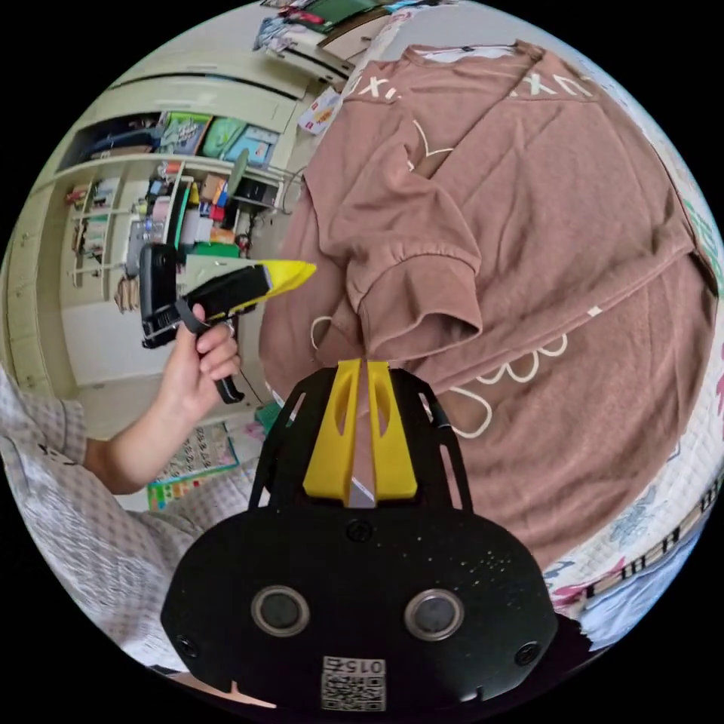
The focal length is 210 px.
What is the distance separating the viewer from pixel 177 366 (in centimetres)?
17.0

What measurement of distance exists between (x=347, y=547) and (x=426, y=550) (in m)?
0.019

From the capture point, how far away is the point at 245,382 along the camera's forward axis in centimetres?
282.4

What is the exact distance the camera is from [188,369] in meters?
0.179

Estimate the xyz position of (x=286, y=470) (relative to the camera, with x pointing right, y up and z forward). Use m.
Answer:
(-0.026, -0.034, 0.065)

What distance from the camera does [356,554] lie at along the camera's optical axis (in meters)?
0.039

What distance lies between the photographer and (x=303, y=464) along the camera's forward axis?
0.222ft

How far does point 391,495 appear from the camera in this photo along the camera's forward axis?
59 mm

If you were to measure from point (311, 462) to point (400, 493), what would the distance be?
31 millimetres

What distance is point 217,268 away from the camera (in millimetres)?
1754

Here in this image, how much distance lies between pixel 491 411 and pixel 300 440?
20.5 centimetres

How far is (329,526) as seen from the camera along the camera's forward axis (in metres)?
0.045

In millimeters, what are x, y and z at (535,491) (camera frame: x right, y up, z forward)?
(188, -134, 165)

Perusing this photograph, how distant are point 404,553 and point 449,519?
0.60 inches

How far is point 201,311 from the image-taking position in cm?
16.2

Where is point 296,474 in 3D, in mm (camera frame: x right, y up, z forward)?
(-23, -35, 64)

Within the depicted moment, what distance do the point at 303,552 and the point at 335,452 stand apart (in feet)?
0.117
